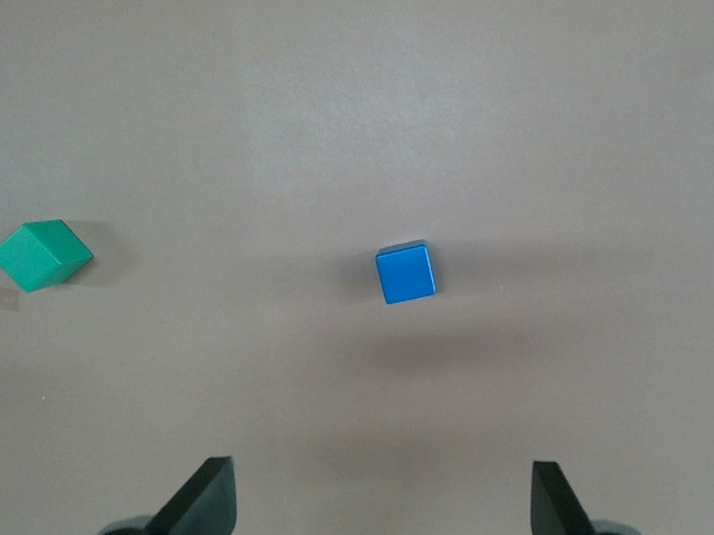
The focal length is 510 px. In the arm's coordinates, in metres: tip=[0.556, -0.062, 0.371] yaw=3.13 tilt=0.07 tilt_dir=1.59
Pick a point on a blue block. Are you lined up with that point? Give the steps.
Blue block: pixel (405, 266)
Where the gripper would land: (405, 288)
Error right in the image: about 0.000 m
Error up in the image: about 0.020 m
Image right, in the arm's axes = (cos(yaw), sin(yaw)) = (cos(3.13), sin(3.13)) = (-1.000, 0.012)
Image up, in the arm's axes = (-sin(yaw), cos(yaw)) = (-0.012, -1.000)
Move = error right * image right + error up * image up = 0.000 * (-1.000, 0.012) + 0.020 * (-0.012, -1.000) = (0.000, -0.020) m
Target = tip + move = (0.556, -0.062) + (0.000, -0.020) = (0.556, -0.082) m
Length of the move = sqrt(0.000^2 + (-0.020)^2) = 0.02000 m
Lined up (within 0.02 m)? 0.02000 >= 0.02, so no
